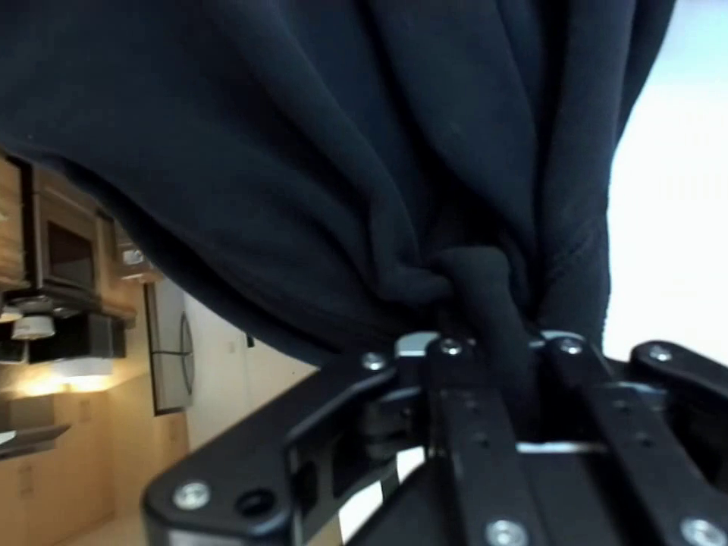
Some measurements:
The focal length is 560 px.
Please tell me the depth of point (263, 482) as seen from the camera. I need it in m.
0.088 meters

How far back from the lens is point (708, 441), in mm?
106 millimeters

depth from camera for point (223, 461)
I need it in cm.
9.1 centimeters

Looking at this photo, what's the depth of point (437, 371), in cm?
11.5 centimeters

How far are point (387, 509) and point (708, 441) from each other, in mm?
66 millimeters

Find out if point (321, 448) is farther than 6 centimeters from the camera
yes

